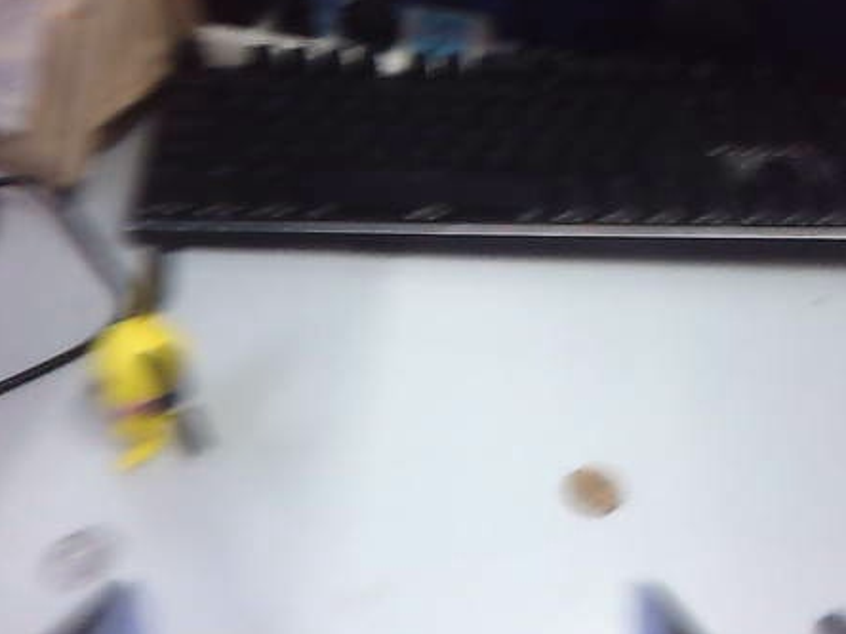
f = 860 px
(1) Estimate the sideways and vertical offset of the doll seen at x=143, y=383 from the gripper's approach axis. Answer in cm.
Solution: Left: 9.5 centimeters and down: 9.1 centimeters
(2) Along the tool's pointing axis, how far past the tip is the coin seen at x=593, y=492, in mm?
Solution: 169 millimeters
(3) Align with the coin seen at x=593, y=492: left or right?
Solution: Right
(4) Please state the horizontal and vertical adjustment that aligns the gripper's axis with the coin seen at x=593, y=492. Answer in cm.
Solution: Right: 5.3 centimeters and down: 15.1 centimeters
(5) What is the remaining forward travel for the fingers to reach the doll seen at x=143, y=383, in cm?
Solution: 15.4 centimeters
